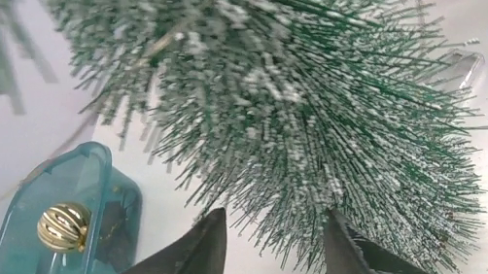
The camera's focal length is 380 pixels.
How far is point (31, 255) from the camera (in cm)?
59.5
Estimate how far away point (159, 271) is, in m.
0.09
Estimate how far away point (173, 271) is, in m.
0.09
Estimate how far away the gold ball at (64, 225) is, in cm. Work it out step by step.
Physical size ≈ 7.1 cm
Opposite edges: (64, 202), (64, 252)
Size in the image = 252 − 202 = 50 px
Depth = focal length × physical size ÷ size in the image = 380 × 7.1 ÷ 50 = 54.0 cm
